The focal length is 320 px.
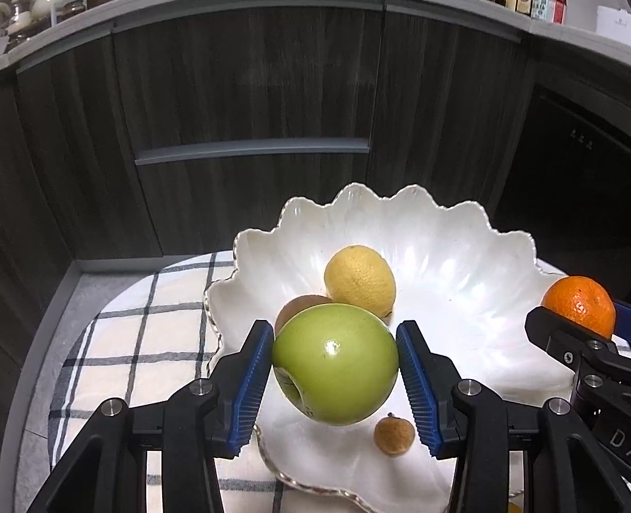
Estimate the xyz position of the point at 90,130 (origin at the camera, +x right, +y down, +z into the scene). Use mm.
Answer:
(-574, -308, 600)

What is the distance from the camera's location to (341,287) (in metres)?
0.238

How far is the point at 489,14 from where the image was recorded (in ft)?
1.522

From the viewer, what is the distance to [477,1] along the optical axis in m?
0.445

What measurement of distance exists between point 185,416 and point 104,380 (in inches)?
8.93

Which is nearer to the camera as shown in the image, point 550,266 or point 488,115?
point 550,266

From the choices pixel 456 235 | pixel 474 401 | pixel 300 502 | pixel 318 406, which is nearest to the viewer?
pixel 474 401

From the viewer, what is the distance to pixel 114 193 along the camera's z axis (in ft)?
2.404

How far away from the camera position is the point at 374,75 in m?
0.600

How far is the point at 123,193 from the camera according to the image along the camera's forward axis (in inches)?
29.03

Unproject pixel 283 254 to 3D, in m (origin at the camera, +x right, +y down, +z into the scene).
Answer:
(-0.028, -0.002, 0.276)

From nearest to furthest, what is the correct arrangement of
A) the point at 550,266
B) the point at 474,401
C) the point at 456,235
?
the point at 474,401
the point at 456,235
the point at 550,266

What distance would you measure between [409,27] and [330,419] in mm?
709

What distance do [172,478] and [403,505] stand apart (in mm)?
139

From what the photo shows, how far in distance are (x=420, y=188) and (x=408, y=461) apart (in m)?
0.248

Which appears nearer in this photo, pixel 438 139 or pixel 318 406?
pixel 318 406

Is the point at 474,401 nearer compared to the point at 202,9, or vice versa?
the point at 474,401

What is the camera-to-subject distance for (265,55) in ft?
1.826

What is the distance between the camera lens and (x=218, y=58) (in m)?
0.549

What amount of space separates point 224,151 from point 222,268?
469 millimetres

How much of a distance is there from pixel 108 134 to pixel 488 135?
0.975 metres

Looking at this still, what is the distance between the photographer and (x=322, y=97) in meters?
0.632

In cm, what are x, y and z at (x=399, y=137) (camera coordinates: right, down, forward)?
(20.1, -28.6, 70.4)
